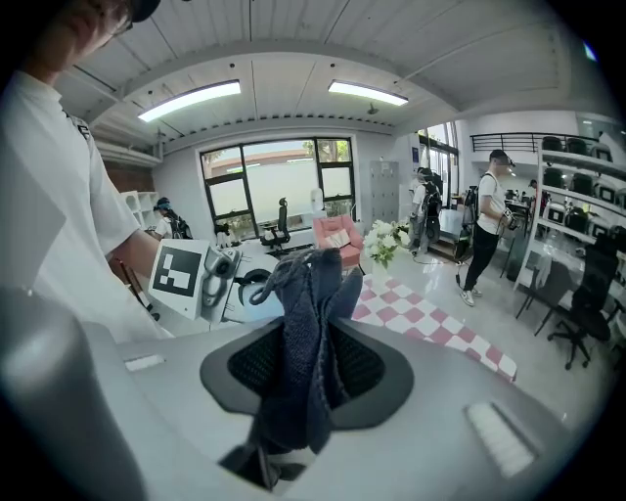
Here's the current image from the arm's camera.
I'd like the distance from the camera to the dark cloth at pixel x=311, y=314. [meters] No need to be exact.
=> The depth is 0.1 m.
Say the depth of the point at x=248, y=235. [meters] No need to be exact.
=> The camera is 3.3 m from the point at x=248, y=235.
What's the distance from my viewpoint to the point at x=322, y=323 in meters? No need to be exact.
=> Its depth is about 0.1 m.
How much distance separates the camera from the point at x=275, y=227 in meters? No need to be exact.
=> Looks like 2.8 m.
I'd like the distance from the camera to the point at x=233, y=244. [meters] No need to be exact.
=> 3.0 m from the camera.
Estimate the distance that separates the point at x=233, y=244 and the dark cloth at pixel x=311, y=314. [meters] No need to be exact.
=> I get 3.3 m.
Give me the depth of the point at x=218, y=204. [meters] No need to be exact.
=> It's about 2.9 m away.
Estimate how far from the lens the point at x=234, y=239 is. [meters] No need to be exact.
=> 3.2 m, roughly.
